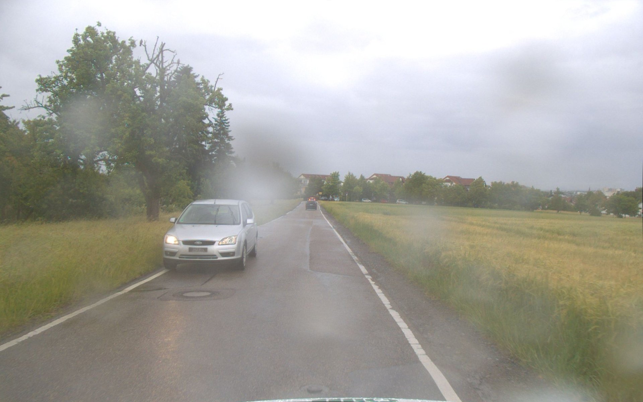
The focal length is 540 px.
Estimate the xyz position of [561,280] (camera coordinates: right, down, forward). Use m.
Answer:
(3.01, 1.01, 6.93)

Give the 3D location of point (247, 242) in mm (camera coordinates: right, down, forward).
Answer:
(-1803, 966, 12282)

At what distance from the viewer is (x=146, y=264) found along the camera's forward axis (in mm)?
11878

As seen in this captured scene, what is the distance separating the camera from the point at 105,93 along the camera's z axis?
25.7 m

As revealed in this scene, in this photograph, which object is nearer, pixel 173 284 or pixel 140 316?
pixel 140 316

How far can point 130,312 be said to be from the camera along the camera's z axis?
7458 mm

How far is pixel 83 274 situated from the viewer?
848 centimetres

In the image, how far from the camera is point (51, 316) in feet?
24.0

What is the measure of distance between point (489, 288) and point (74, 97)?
25152mm

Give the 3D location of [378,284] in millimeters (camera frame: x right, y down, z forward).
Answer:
(970, 1562, 10195)

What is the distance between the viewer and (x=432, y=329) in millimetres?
6742

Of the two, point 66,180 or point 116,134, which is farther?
point 66,180

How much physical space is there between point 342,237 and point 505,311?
660 inches

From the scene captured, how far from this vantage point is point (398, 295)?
9.13 metres

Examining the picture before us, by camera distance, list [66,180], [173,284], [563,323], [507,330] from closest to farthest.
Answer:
[563,323] < [507,330] < [173,284] < [66,180]

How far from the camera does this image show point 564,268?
330 inches

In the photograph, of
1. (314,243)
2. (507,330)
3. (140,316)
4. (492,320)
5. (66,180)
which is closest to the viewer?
(507,330)

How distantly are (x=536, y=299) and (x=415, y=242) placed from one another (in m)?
7.77

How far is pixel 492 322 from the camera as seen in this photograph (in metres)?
6.46

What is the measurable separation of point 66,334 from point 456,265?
6012 millimetres

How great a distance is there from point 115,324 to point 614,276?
714cm

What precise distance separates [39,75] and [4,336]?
2344cm

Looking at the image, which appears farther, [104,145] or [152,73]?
[152,73]
